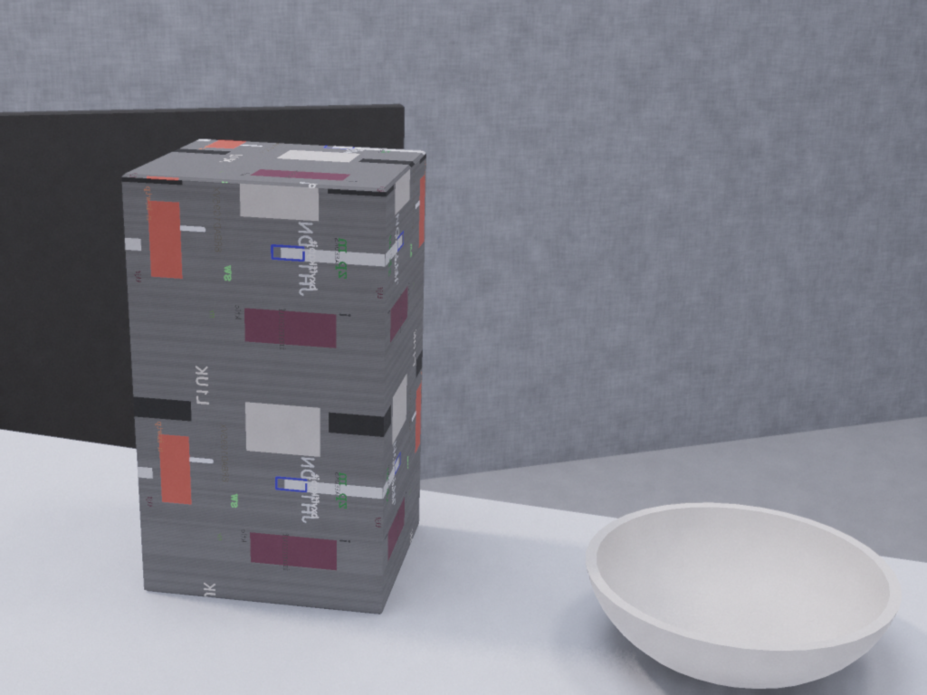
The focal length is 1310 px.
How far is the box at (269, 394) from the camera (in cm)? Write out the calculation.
Real size ~ 13.5 cm
Opposite edges: (265, 601), (274, 143)
Size in pixels = sqrt((274 - 265)**2 + (601 - 143)**2) = 458 px
Depth = focal length * real size / size in pixels = 1310 * 13.5 / 458 = 38.6 cm
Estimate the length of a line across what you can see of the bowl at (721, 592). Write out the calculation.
Real size ~ 7.9 cm
Opposite edges: (587, 570), (892, 621)
Size in pixels = sqrt((892 - 587)**2 + (621 - 570)**2) = 309 px
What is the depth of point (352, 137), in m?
0.768
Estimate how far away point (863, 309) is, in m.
3.485
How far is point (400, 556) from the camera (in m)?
0.399
